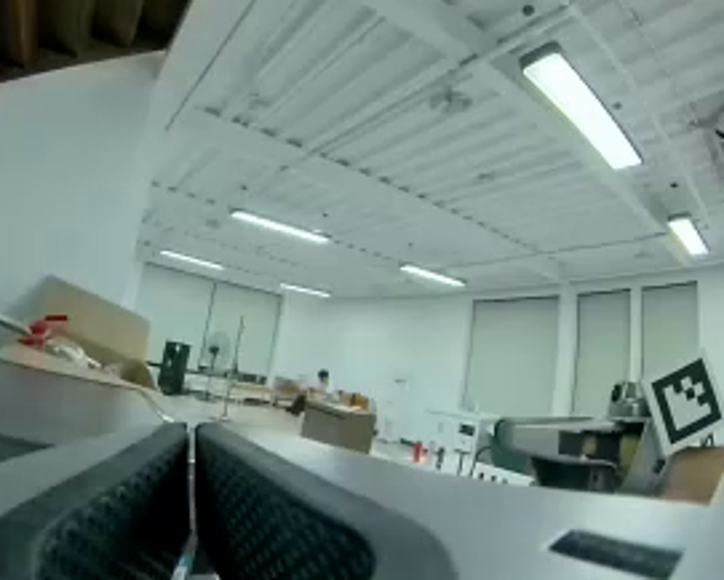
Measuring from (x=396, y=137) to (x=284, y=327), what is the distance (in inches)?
153.66

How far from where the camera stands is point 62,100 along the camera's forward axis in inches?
54.86

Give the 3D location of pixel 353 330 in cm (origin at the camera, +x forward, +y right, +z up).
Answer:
(640.9, -11.0, -60.5)

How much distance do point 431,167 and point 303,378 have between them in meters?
3.88

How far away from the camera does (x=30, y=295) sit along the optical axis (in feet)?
4.49

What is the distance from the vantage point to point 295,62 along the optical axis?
6.771ft

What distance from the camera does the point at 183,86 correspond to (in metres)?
1.88

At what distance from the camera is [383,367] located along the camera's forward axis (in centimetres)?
631.5

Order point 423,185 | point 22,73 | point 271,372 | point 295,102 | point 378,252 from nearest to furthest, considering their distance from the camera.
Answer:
point 22,73, point 295,102, point 423,185, point 378,252, point 271,372

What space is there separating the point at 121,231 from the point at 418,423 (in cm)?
539.6

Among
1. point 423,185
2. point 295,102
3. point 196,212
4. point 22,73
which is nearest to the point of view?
point 22,73

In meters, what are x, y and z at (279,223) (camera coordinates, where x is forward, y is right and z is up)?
(4.240, -0.844, 0.703)

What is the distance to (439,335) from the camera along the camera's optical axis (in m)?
6.41

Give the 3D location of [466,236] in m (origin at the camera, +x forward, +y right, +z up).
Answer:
(4.605, 1.123, 0.548)

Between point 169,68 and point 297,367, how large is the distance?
496.3cm

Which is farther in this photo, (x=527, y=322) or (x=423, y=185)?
(x=527, y=322)

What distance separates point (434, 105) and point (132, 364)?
6.003 ft

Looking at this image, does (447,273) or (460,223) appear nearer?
(460,223)

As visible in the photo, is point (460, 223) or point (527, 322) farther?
point (527, 322)

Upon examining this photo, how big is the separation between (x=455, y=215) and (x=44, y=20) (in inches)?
148.75

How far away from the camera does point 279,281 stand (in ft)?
18.31

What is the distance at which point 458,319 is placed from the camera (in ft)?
21.15

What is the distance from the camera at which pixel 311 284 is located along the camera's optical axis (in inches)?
235.81
